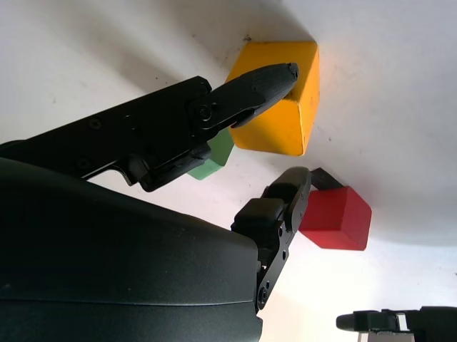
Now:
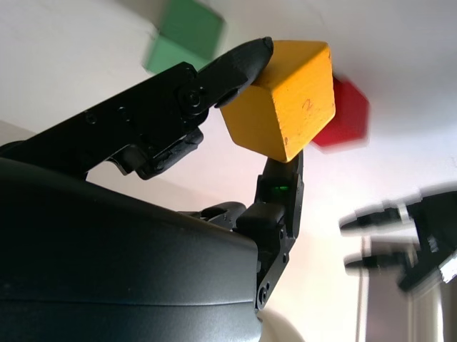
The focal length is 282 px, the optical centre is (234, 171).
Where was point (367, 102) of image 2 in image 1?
[369, 208]
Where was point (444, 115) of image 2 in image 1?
[444, 234]
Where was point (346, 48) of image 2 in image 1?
[353, 165]
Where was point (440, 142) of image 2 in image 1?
[440, 254]
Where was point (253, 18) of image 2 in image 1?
hidden
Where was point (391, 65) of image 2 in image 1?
[394, 186]
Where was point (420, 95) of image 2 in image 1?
[421, 213]
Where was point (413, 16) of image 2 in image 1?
[415, 154]
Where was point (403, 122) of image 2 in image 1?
[403, 231]
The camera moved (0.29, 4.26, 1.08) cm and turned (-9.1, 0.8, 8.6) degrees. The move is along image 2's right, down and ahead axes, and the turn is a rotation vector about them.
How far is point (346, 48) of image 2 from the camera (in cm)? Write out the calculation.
Same point in image 1: (353, 165)
Lens distortion: small
With the camera's turn undone = (353, 165) rotated by (9.1, -0.8, -8.6) degrees = (345, 102)
Parallax in y = 102 − 48 = 54 px
Pixels from centre = 102 − 171 = -69 px
Depth = (focal length × move down − pixels from centre × move ahead) ÷ parallax = (282 × 4.26 − (-69) × 1.08) ÷ 54 = (1201.32 − (-74.52)) ÷ 54 = 1275.84 ÷ 54 = 23.6 cm
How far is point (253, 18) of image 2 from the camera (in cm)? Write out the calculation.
Same point in image 1: hidden, so can't triangulate
Estimated depth ≈ 21.9 cm
